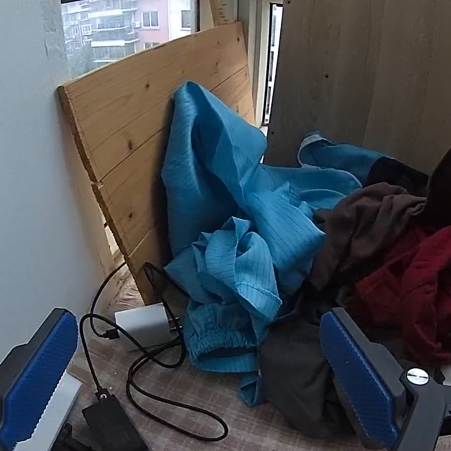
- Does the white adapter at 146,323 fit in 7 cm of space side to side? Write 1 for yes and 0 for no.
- 1
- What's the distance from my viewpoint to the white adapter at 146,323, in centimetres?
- 30.6 cm
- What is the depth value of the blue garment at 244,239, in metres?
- 0.266 m
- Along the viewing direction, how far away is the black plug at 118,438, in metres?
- 0.218 m
